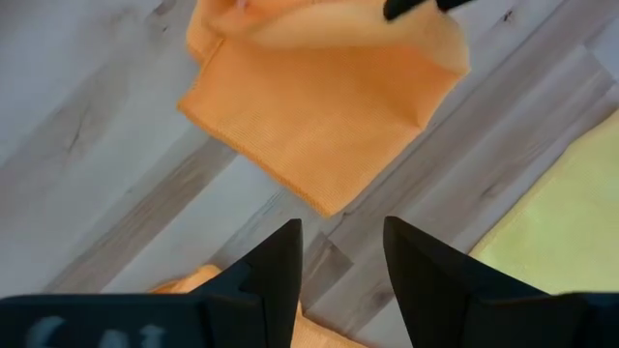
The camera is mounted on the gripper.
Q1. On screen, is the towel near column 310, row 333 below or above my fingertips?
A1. Below

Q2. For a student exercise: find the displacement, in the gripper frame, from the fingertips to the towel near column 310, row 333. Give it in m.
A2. Left: 0.012 m, then down: 0.144 m, then forward: 0.092 m

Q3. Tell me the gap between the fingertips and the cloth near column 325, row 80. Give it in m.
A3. 0.167 m

